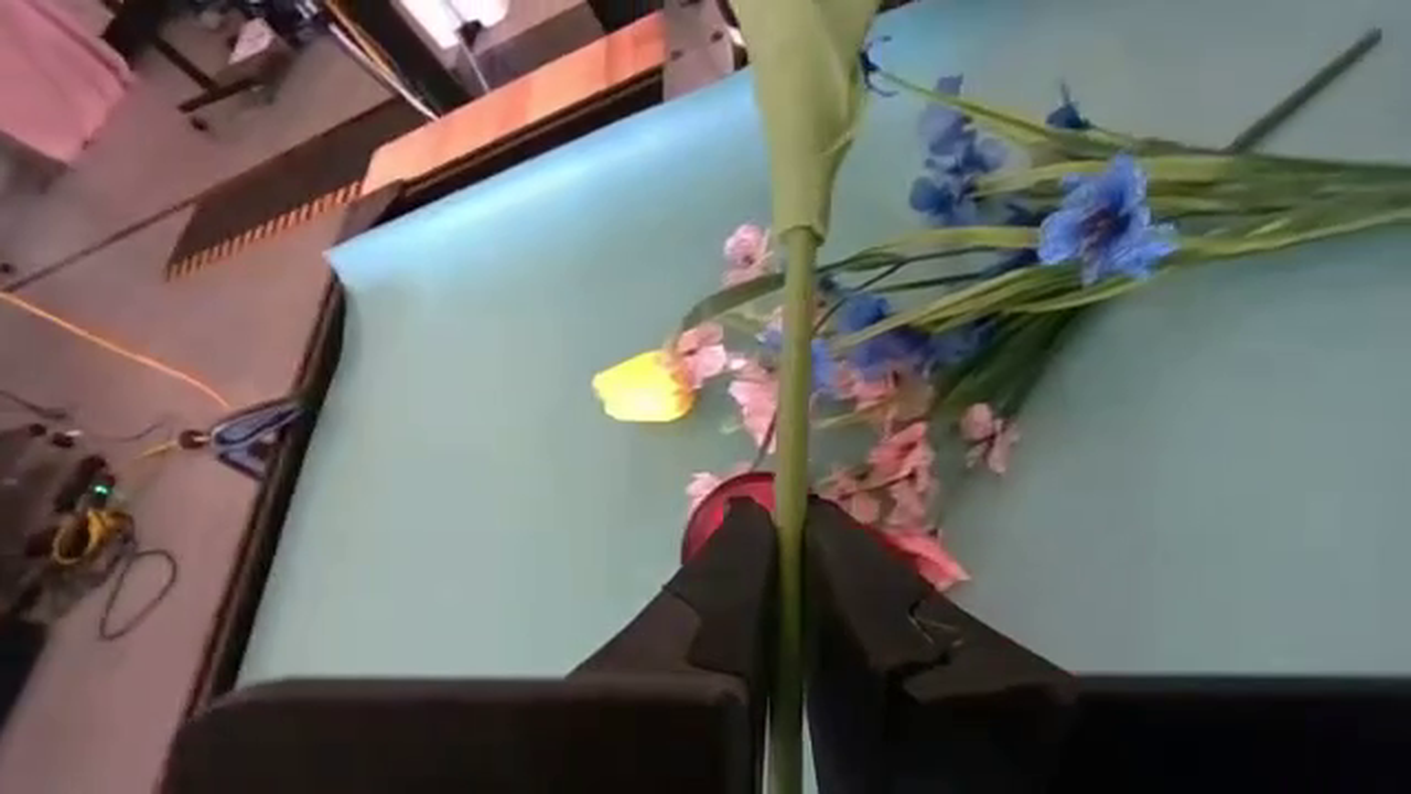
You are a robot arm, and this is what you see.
Q1. Could you tell me whether the yellow tulip would fit into a gap 0.7 in wide?
A: No
B: Yes
A1. A

Q2. Checking: how far is the yellow tulip from my camera right now?
A: 3.7 in
B: 2.0 in
C: 7.1 in
D: 13.5 in
A2. D

